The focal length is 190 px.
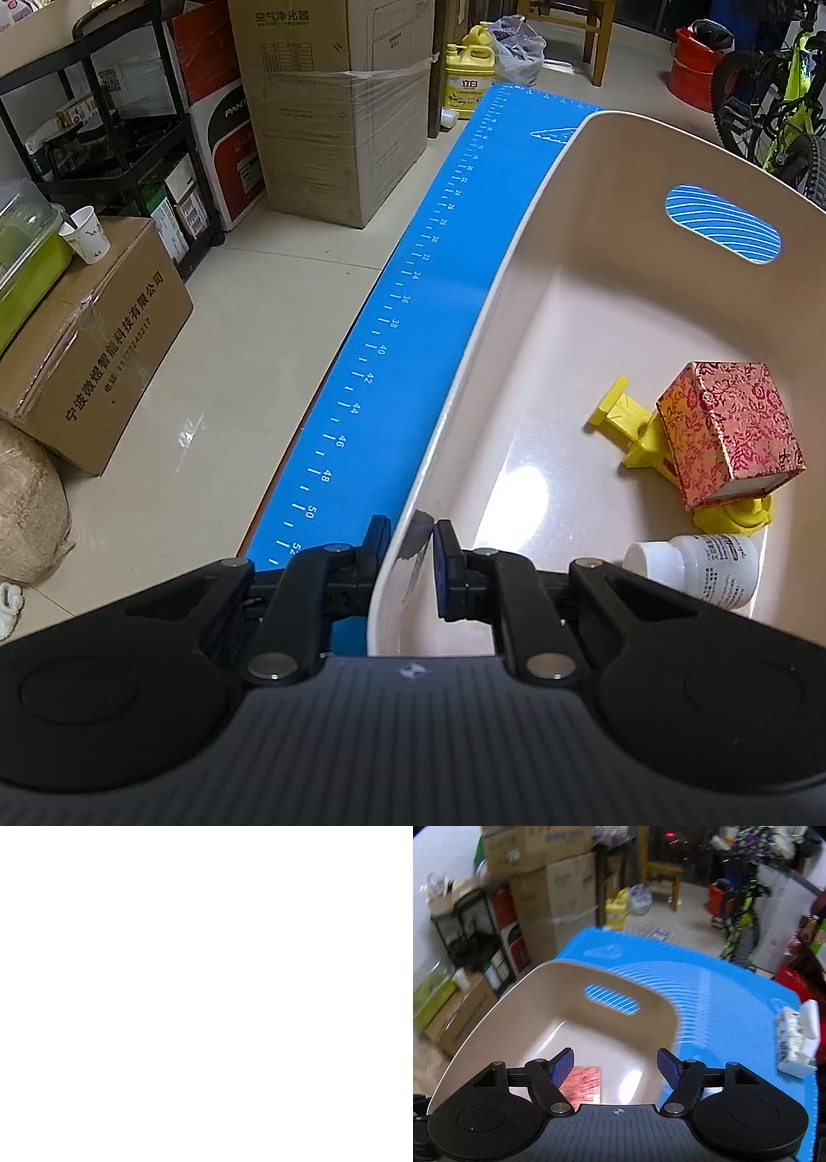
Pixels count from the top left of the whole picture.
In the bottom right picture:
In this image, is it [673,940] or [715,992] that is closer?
[715,992]

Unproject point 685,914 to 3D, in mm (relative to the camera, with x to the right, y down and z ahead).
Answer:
(626, -896, 1613)

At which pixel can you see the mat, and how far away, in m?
[723,1012], 0.351 m

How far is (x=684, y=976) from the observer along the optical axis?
0.410 m

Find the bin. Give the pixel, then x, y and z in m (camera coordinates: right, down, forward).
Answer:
(516, 1012), at (-0.137, 0.005, 0.229)

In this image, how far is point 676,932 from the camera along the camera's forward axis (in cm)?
138.3

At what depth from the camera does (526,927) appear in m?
0.829

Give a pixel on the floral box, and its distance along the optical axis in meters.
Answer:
(583, 1087), 0.198 meters

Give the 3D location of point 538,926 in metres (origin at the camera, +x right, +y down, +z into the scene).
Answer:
(-0.391, -0.390, 0.804)

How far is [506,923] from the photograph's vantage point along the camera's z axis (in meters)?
0.786

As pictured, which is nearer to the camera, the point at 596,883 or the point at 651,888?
the point at 596,883

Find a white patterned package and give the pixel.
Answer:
[795, 1041]

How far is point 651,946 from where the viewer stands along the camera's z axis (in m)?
0.476

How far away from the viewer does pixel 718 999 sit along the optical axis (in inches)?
14.64

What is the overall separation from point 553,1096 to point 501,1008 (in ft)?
0.609

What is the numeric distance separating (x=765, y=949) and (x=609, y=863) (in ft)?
4.088

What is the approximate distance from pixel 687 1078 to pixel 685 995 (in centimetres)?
31.8

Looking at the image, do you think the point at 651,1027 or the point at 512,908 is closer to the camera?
the point at 651,1027

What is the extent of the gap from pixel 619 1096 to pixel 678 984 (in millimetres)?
256

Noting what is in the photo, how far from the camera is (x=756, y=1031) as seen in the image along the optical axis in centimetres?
32.3

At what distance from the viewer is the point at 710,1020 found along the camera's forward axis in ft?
1.110
